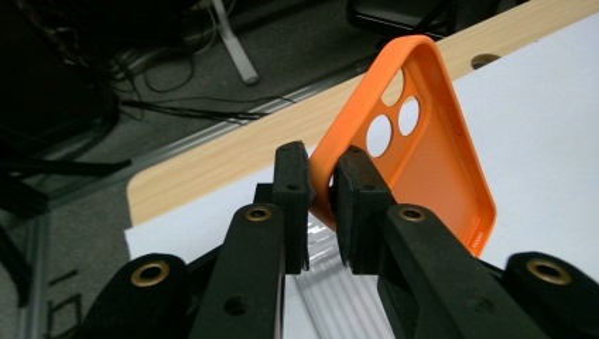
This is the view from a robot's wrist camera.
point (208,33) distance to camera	165.5cm
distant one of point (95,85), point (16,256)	point (95,85)
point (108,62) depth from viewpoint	158.2cm
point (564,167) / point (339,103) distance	27.3cm
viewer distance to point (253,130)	44.2cm
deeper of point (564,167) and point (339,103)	point (339,103)
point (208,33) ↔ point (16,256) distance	129.3cm
